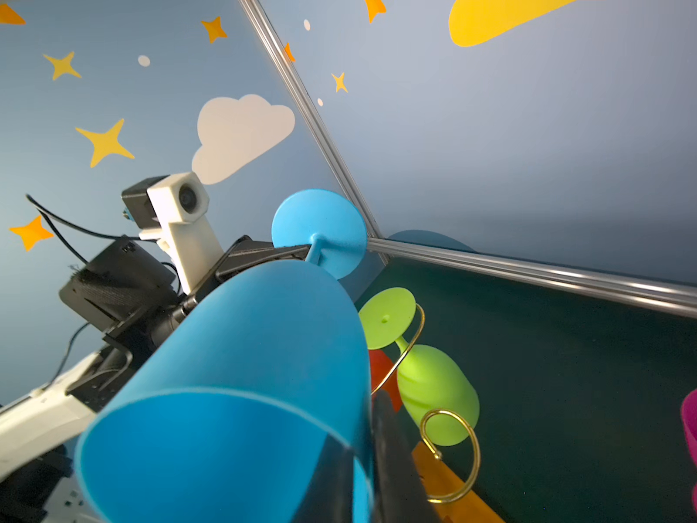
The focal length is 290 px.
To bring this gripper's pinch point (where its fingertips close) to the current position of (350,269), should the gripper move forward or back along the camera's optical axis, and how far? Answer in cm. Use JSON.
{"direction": "forward", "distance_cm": 13.6}

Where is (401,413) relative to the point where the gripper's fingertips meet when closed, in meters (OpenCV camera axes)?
(0.102, 0.227, 0.485)

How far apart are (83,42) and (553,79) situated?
0.86m

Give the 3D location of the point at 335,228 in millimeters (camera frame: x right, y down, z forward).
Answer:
(-10, -25, 224)

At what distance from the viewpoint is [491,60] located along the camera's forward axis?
42.4cm

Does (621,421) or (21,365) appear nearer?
(621,421)

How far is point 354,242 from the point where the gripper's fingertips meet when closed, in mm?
140

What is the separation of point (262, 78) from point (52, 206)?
53.0cm

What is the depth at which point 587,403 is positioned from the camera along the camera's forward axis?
1.501 ft

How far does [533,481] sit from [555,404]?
114mm

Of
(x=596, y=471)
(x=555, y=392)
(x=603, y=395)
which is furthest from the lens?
(x=555, y=392)

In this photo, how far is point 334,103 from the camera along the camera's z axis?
29.20 inches

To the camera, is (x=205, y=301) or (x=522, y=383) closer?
(x=205, y=301)

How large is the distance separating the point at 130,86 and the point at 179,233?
0.62 m

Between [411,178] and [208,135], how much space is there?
0.51 metres

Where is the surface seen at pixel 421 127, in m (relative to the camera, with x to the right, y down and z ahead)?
(0.153, -0.266, 0.597)

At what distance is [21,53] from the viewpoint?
537 mm

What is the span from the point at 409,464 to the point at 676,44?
484mm

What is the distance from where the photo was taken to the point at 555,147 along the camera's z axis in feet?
1.46

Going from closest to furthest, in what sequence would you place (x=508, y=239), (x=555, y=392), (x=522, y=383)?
(x=555, y=392) < (x=522, y=383) < (x=508, y=239)

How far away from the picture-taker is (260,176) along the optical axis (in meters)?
0.80

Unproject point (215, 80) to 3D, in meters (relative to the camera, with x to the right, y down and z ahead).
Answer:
(-0.327, -0.421, 0.709)

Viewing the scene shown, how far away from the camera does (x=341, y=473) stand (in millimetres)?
70

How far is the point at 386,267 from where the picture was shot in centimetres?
100.3

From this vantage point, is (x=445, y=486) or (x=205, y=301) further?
(x=445, y=486)

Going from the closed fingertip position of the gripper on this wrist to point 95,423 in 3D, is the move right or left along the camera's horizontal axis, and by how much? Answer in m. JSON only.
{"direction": "left", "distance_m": 0.067}

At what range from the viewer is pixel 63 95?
22.66 inches
